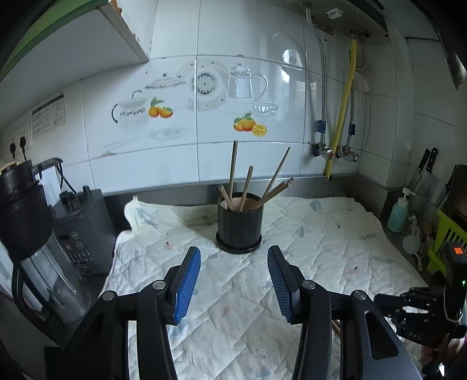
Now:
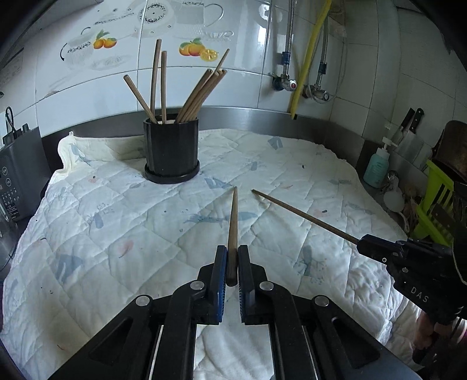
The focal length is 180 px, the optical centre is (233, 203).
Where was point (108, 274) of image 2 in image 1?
[215, 330]
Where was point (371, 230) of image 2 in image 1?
[389, 277]
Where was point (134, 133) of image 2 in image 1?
[199, 203]
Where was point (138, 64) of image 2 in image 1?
[197, 138]
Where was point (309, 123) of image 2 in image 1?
[341, 180]
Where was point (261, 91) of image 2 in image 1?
[302, 159]
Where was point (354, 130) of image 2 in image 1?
[379, 181]
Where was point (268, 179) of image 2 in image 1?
[314, 244]
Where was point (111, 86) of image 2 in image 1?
[173, 158]
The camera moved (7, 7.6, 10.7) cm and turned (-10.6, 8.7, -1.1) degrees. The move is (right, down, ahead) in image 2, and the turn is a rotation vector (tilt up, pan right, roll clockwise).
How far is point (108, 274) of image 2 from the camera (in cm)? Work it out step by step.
Same point in image 1: (215, 330)
Lens distortion: too large to triangulate
Depth ≈ 15.2 cm
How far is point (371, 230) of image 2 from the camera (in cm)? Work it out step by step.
Same point in image 1: (389, 277)
Lens distortion: too large to triangulate
Depth ≈ 26.0 cm
